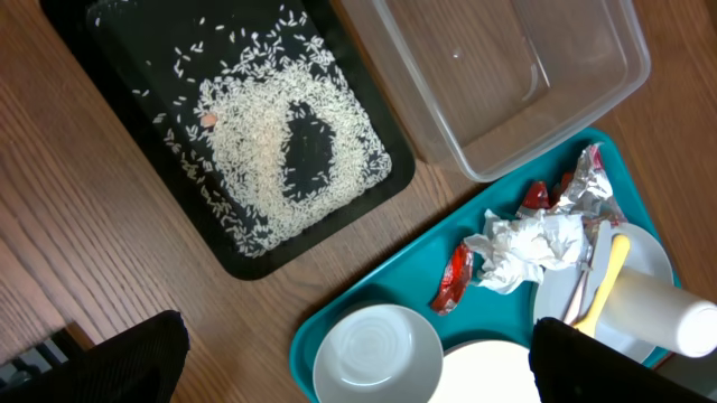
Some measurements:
Can you tell me the distance from the gripper's fingers to the teal tray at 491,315?
[1] 345 millimetres
[2] 518 millimetres
1

What's the left-right and up-down distance between where the gripper is pointing and the white bowl at 379,356?
[1] left 21 millimetres; up 233 millimetres
[2] right 21 millimetres; down 233 millimetres
[3] right 21 millimetres; up 233 millimetres
[4] left 21 millimetres; down 233 millimetres
2

If the end effector travels 100 millimetres straight along where it's pointed, does it stop short of the white bowl at 379,356?
[1] Yes
[2] No
1

